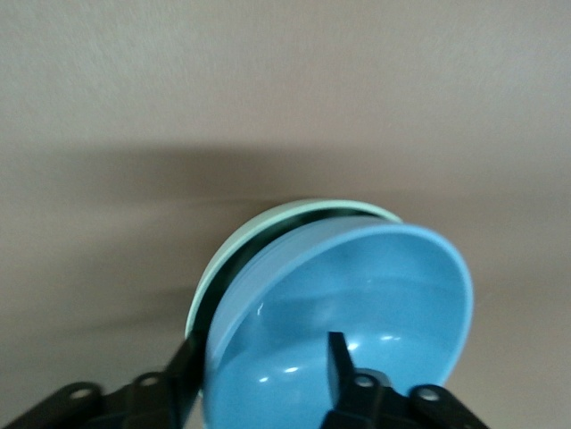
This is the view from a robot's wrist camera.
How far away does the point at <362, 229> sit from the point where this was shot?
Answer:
It's 15.3 centimeters away.
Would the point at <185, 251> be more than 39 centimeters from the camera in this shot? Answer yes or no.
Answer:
no
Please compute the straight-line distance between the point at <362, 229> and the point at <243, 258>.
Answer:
My estimate is 7.6 centimeters.
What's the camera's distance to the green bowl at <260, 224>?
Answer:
About 18.9 centimeters from the camera.
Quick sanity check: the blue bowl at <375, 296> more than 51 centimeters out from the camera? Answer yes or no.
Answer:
no
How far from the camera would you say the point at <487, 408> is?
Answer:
It's about 35.6 centimeters away.
